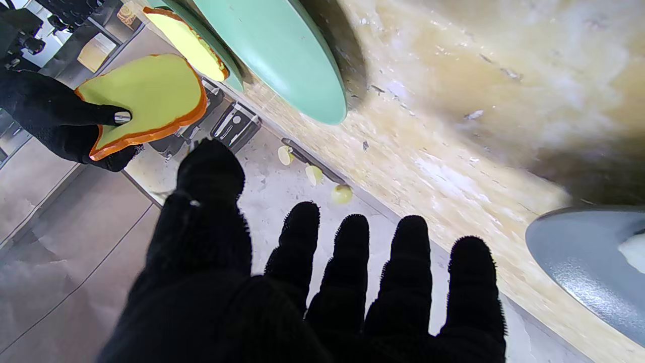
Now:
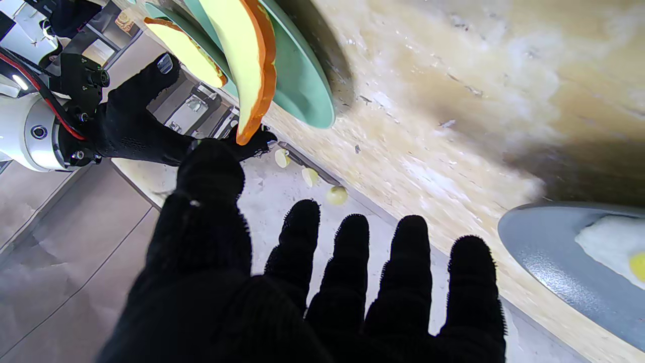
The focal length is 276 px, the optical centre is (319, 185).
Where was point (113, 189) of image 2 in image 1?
[113, 185]
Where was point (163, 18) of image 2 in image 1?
[163, 8]
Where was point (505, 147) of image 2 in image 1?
[541, 142]
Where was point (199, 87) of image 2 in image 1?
[202, 83]
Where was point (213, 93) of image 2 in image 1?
[216, 88]
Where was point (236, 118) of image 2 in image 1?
[238, 113]
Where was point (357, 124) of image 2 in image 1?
[366, 118]
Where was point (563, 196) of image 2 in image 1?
[607, 198]
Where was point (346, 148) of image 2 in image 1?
[353, 144]
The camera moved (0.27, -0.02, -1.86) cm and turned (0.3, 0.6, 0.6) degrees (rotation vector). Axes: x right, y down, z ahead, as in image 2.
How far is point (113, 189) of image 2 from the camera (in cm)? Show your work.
Match in image 1: (113, 185)
Lens distortion: small
Without the rotation = (113, 185) rotated by (-0.3, -0.6, -0.6) degrees = (108, 189)
Parallax in x = 108 - 113 = -5 px, too small to triangulate
Depth ~ 69.9 cm
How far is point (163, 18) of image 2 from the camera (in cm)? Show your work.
Match in image 1: (163, 8)
Lens distortion: small
Without the rotation = (163, 8) rotated by (-0.3, -0.6, -0.6) degrees = (158, 11)
Parallax in y = 11 - 18 = -7 px, too small to triangulate
Depth ~ 41.3 cm
